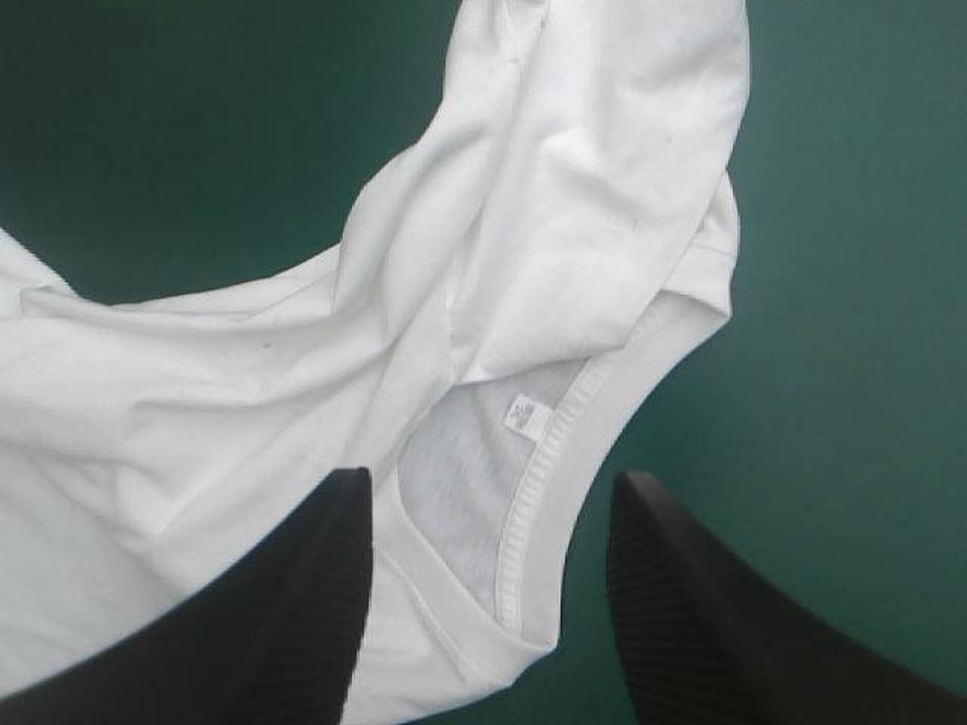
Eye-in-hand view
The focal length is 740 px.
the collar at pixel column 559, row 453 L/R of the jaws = right
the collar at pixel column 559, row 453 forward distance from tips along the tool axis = 15.4 centimeters
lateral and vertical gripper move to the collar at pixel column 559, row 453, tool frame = right by 2.9 centimeters, down by 7.7 centimeters
